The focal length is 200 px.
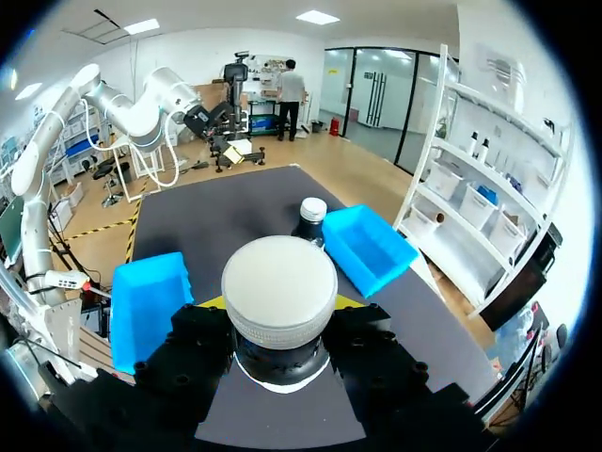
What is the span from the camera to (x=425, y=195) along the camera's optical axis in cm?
128.2

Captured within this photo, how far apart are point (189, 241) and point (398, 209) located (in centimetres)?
224.9

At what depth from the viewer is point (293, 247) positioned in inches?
3.29

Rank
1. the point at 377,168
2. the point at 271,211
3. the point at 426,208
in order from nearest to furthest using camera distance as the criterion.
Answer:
the point at 271,211 → the point at 426,208 → the point at 377,168

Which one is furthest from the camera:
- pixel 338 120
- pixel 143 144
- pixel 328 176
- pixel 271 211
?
pixel 338 120

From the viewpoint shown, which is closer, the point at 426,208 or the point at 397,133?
the point at 426,208

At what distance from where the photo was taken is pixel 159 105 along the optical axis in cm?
37.1

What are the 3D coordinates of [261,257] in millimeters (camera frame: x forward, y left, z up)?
(80, 12, -15)

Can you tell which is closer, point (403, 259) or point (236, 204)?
point (403, 259)

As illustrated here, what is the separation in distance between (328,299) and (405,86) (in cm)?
391.6

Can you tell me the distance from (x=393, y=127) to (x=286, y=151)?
2065 mm

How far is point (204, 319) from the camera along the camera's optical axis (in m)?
0.075

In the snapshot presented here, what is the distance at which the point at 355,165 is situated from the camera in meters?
2.945

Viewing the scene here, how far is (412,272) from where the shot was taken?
17.64 inches

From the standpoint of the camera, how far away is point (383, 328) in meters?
0.070

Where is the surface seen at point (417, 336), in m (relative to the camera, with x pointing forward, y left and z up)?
(0.310, -0.276, -0.252)

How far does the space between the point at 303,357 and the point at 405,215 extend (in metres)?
1.853

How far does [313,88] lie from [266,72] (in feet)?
4.235

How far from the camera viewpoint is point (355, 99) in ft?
11.692

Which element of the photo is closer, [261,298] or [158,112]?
[261,298]

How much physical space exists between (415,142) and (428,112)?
62.1 cm

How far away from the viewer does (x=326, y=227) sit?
1.564 ft

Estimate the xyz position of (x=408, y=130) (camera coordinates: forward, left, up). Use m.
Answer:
(2.766, -2.074, 1.572)
